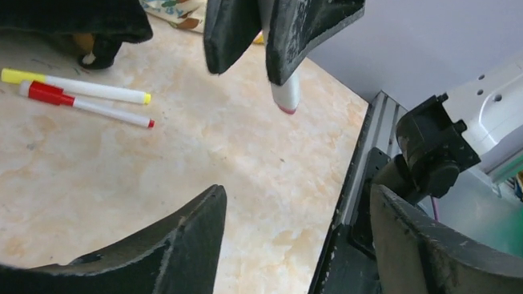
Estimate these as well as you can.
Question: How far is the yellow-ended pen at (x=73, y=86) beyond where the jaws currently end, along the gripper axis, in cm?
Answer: I'd say 16.9 centimetres.

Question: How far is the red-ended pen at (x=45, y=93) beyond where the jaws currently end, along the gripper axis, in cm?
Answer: I'd say 14.8 centimetres.

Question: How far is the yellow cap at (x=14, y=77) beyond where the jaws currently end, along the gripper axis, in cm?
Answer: I'd say 15.6 centimetres.

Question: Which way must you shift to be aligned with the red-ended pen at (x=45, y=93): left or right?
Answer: Pretty sure it's left.

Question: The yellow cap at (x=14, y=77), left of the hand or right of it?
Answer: Left!

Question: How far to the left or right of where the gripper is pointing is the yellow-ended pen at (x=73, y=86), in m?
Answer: 0.208 metres to the left, approximately.

